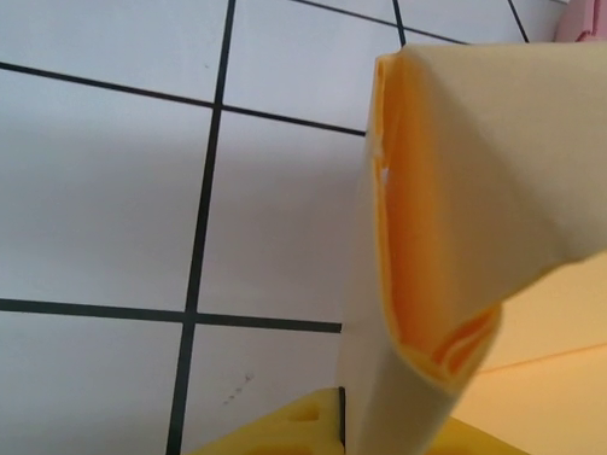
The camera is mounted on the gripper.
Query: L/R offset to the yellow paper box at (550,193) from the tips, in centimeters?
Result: right: 2.1
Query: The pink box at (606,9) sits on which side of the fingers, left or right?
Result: right
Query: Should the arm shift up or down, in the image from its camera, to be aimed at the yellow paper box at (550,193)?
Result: up
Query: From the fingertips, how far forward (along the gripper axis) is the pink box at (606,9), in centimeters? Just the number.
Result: 26.8
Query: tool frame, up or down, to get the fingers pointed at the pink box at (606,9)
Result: up
